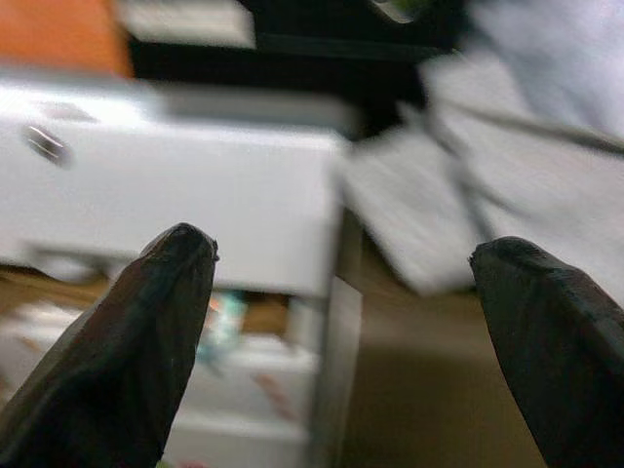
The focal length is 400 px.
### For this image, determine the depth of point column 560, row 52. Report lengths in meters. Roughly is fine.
0.20 m.

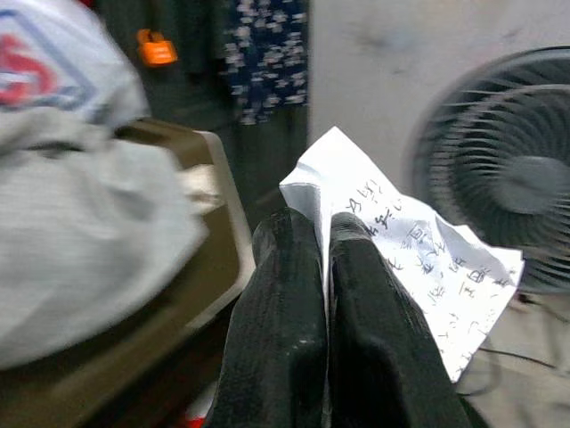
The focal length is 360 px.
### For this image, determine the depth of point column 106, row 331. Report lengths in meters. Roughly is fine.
0.33 m.

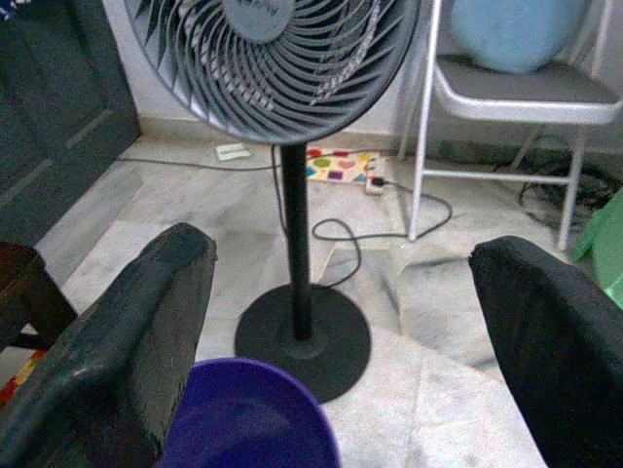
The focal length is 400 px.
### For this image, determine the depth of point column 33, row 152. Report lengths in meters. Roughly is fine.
1.04 m.

